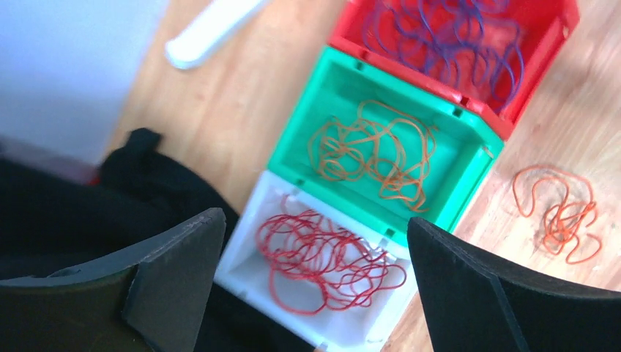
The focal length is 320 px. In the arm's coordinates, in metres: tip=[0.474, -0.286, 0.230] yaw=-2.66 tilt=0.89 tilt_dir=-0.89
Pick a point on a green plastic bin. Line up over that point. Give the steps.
Green plastic bin: pixel (471, 161)
Where the gripper would land: (354, 199)
Offset right in the image ≈ 0.102 m
Offset up in the image ≈ 0.036 m
Image right, in the arm's axes = (cos(yaw), sin(yaw)) = (cos(-2.66), sin(-2.66)) = (-0.886, -0.463)
Image up, in the arm's axes = (-sin(yaw), cos(yaw)) = (0.463, -0.886)
Move = offset right * image right + offset up * image up = 0.102 * (-0.886, -0.463) + 0.036 * (0.463, -0.886) = (-0.074, -0.079) m
Target = tip + move = (0.474, -0.286) + (-0.074, -0.079) = (0.400, -0.365) m
Distance to move = sqrt((-0.074)^2 + (-0.079)^2) = 0.108 m
Lined up to begin with (within 0.02 m)? 0.108 >= 0.02, so no
